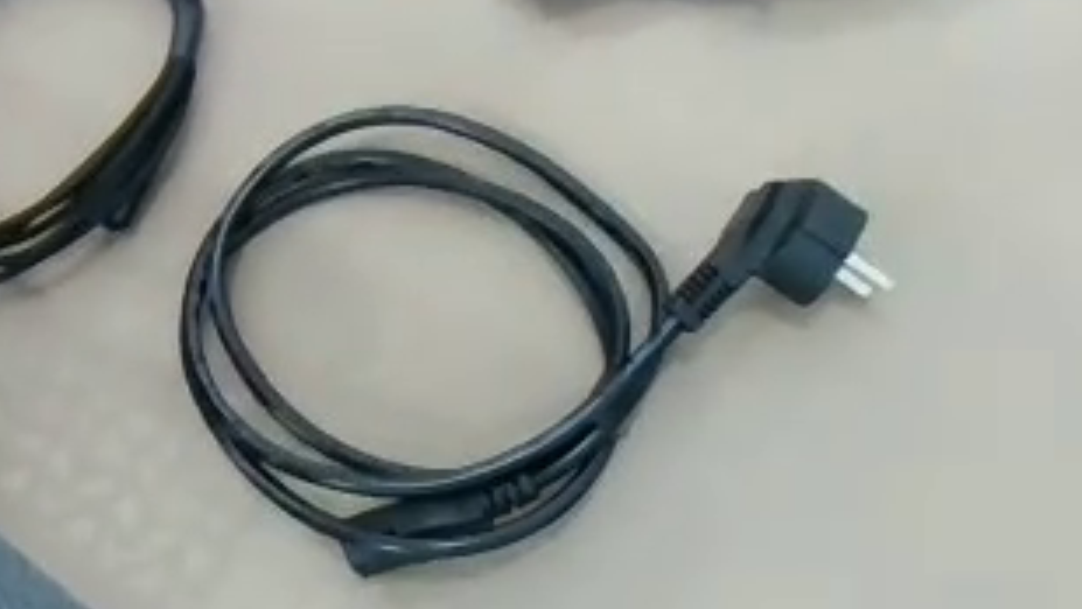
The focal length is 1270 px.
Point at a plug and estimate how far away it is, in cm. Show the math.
Pixel: (789, 236)
Opposite edges: (762, 187), (782, 294)
Apparent size = √((782 - 762)² + (294 - 187)²) = 109 px
Actual size ≈ 3.4 cm
Distance = focal length × actual size / apparent size = 1270 × 3.4 / 109 = 39.6 cm
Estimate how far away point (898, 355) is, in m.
0.41
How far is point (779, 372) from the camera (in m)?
0.41
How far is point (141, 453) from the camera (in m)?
0.41
